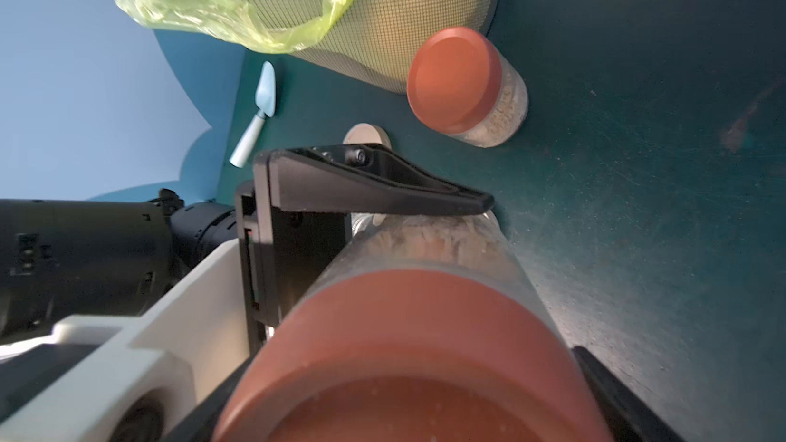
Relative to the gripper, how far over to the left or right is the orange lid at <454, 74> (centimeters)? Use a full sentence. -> The left/right displacement of the orange lid at <454, 74> relative to the tool tip is 3.5 centimeters to the right.
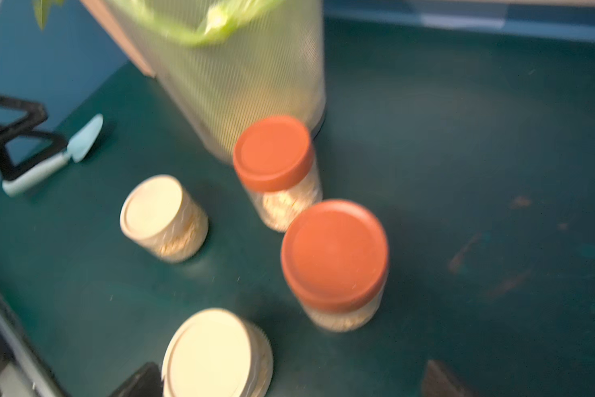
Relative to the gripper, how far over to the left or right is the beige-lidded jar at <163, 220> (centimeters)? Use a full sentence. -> The left/right displacement of the beige-lidded jar at <163, 220> relative to the tool tip is 14.3 centimeters to the left.
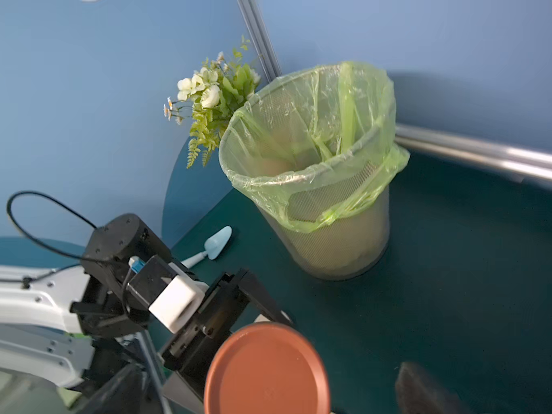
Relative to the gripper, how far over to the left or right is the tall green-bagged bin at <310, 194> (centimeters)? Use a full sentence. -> The left/right displacement of the tall green-bagged bin at <310, 194> relative to the tool tip is 5.6 centimeters to the right.
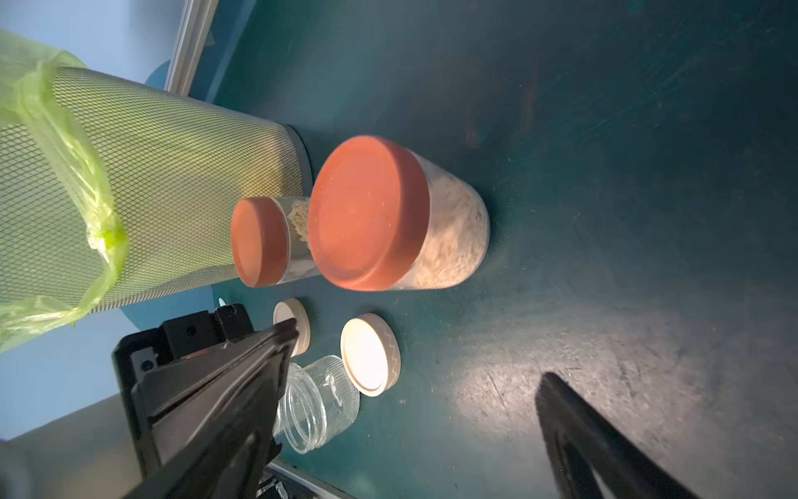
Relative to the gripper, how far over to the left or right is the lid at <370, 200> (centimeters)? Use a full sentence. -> The left/right displacement of the lid at <370, 200> relative to the tool tip is 1.7 centimeters to the left.
